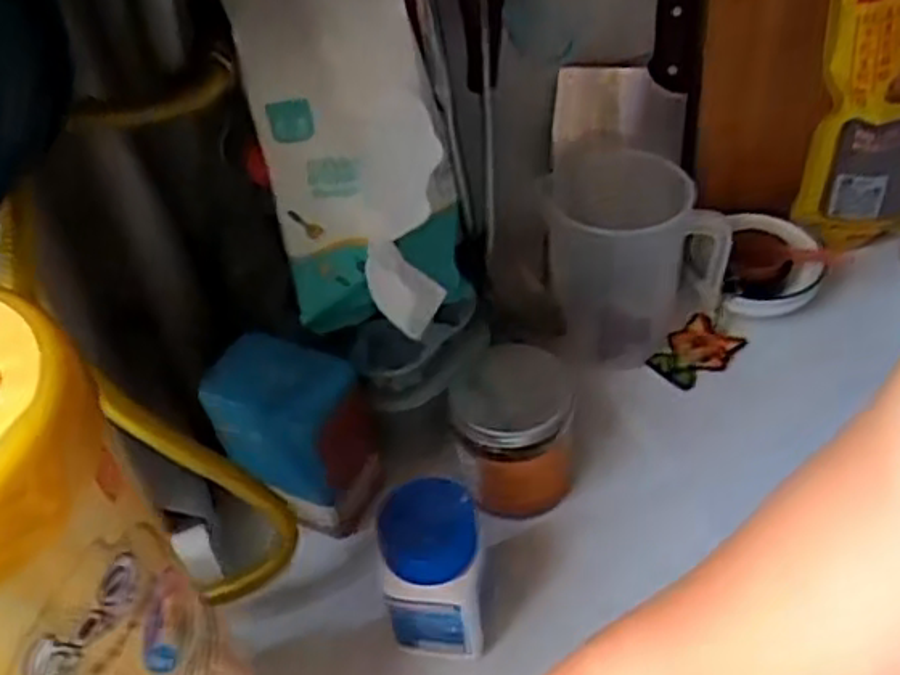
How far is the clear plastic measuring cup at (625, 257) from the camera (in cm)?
72.6
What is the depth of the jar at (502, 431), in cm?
64.6
